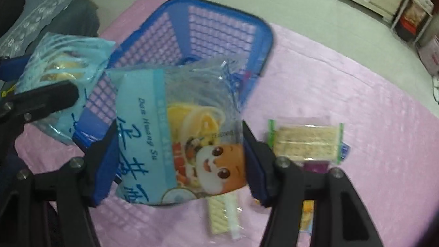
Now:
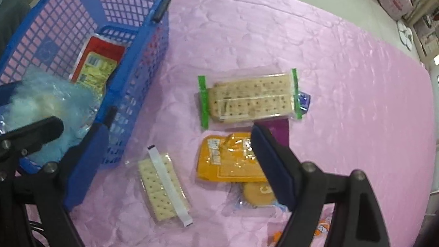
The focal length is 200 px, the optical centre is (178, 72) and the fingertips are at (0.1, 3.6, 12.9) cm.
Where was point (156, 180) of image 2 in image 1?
[220, 199]
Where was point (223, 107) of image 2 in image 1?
[284, 148]
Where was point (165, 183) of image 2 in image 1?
[227, 203]
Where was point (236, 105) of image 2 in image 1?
[294, 147]
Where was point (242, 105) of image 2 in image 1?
[298, 147]
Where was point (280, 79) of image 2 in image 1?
[329, 131]
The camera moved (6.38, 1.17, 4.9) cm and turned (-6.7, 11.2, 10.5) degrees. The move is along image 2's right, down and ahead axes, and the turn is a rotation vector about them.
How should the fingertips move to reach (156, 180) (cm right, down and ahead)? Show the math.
Same point in image 1: (220, 199)
Lens distortion: too large to triangulate
Estimated depth ≈ 21.0 cm
Right of the camera ≈ -2.6 cm
Down from the camera ≈ 12.7 cm
Offset = (right, down, depth) - fingertips = (-2.6, 12.7, 21.0) - (0.1, 3.6, 12.9) = (-2.7, 9.1, 8.1) cm
Between the fingers? no
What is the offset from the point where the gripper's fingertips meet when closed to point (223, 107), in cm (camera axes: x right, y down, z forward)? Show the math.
Same point in image 1: (284, 148)
Lens distortion: too large to triangulate
Estimated depth ≈ 23.8 cm
Right of the camera ≈ 5.5 cm
Down from the camera ≈ 4.4 cm
Offset = (right, down, depth) - fingertips = (5.5, 4.4, 23.8) - (0.1, 3.6, 12.9) = (5.4, 0.8, 10.9) cm
Between the fingers? no
